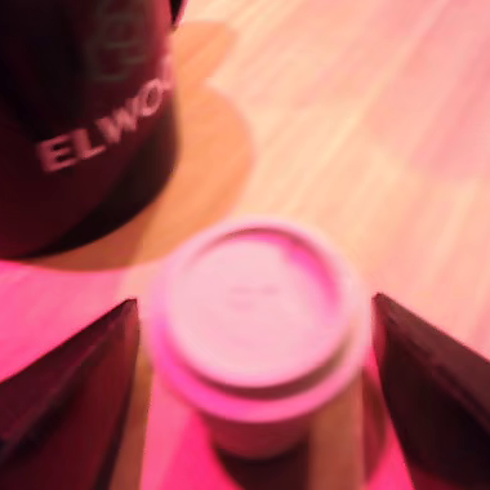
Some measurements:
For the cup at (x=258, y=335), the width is 3.3 cm.
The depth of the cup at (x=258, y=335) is 8.8 cm.
